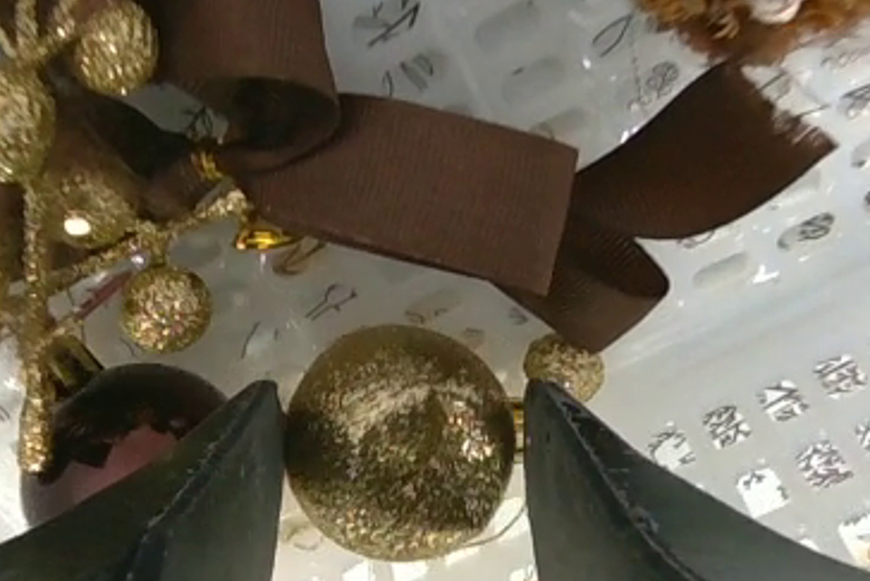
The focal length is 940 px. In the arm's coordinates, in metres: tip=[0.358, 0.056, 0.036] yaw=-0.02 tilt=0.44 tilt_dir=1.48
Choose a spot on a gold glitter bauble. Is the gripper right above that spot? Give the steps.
Gold glitter bauble: pixel (402, 433)
Going straight down, the gripper lands at: (397, 409)
Gap right in the picture ≈ 0.000 m
Gap up in the picture ≈ 0.006 m, ignoring height (the point only appears below the landing spot because of the viewpoint)
Picture right, in the arm's axes = (cos(yaw), sin(yaw)) = (cos(-0.02), sin(-0.02)) = (1.000, -0.020)
Picture up, in the arm's axes = (-sin(yaw), cos(yaw)) = (0.020, 1.000)
Move = gap right × picture right + gap up × picture up = 0.000 × (1.000, -0.020) + 0.006 × (0.020, 1.000) = (0.000, 0.006) m
New position = tip + move = (0.358, 0.056) + (0.000, 0.006) = (0.358, 0.062) m
Distance to move = √(0.000² + 0.006²) = 0.006 m
Lined up (within 0.02 m)? 0.006 < 0.02, so yes
